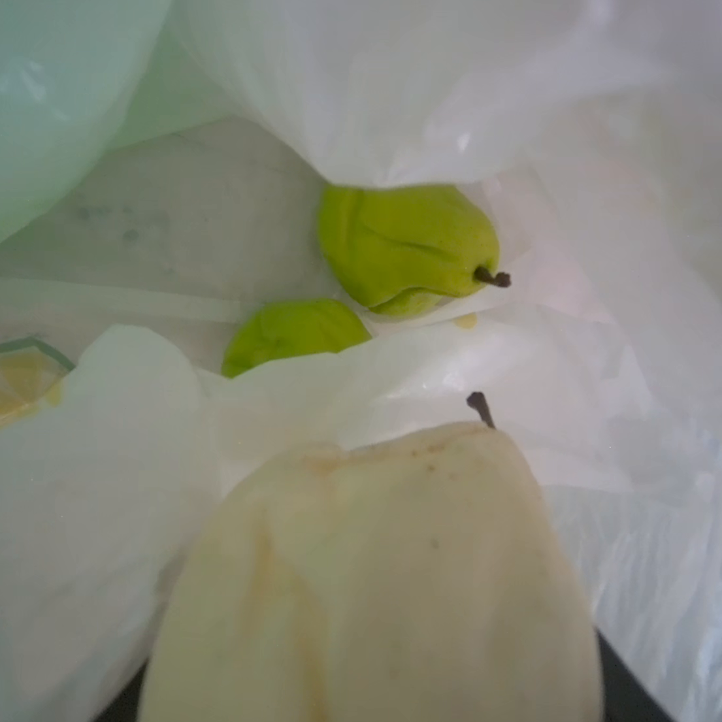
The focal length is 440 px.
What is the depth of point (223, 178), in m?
0.20
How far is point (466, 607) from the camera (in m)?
0.07
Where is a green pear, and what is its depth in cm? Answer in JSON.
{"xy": [409, 243], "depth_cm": 18.6}
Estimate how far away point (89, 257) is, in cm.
18.3
